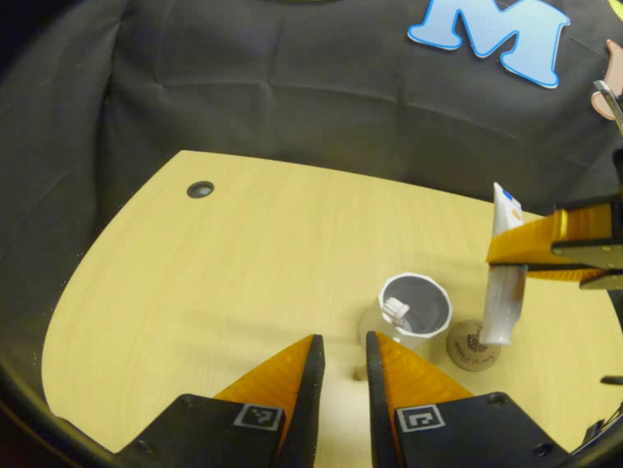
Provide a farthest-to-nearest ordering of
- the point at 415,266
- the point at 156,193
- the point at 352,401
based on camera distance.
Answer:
the point at 156,193, the point at 415,266, the point at 352,401

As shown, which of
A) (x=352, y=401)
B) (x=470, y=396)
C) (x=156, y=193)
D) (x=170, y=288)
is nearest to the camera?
(x=470, y=396)

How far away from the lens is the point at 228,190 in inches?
20.75

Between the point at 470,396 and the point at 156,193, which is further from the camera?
the point at 156,193

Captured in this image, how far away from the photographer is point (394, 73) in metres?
0.43

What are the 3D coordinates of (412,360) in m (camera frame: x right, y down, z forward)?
(0.046, 0.070, 0.105)

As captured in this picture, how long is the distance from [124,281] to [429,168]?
27.07 inches

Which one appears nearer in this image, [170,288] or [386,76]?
[170,288]

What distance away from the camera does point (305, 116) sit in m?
0.54

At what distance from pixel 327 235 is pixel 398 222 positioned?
0.15 metres

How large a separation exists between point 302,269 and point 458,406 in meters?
0.34

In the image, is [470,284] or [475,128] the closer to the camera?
[470,284]

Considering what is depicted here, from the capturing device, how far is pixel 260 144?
605mm

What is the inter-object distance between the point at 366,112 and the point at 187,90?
45.0cm

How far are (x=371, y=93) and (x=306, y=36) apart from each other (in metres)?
0.20

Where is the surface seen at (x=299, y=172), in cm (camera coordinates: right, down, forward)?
(-3.0, -16.2, 60.0)

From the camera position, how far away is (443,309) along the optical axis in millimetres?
256

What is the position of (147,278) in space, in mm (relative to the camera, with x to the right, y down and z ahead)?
(-264, 81, 354)

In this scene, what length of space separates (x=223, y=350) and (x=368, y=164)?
528 mm

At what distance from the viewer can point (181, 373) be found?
0.26 metres

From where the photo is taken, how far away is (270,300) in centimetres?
35.2

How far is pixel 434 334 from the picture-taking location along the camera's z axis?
0.742ft

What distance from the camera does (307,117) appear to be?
53.7cm
